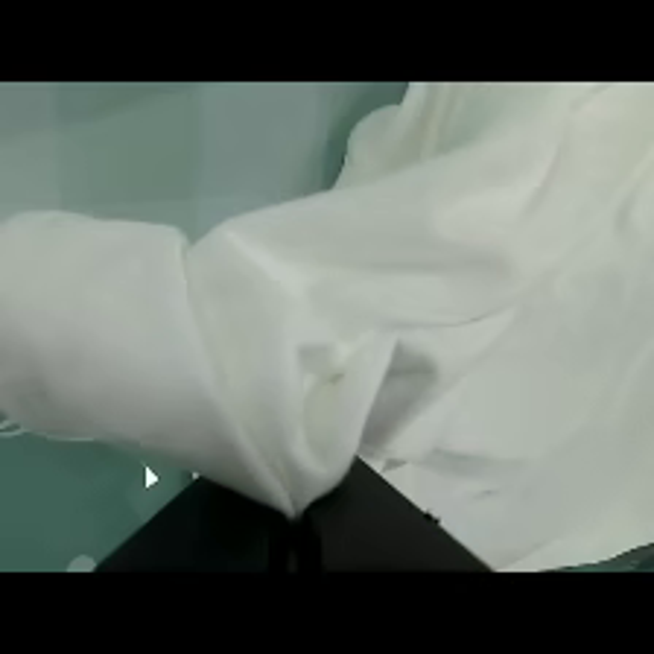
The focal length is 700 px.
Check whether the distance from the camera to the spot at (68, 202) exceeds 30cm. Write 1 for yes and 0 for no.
0
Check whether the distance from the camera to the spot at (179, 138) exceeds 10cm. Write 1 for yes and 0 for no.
1
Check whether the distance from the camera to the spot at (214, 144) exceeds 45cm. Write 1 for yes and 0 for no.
0
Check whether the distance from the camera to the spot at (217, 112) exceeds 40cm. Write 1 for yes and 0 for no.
0
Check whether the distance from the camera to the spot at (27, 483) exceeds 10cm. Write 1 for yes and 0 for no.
1
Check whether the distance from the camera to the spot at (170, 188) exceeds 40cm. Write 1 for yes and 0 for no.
0
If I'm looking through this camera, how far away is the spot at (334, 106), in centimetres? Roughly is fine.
23cm
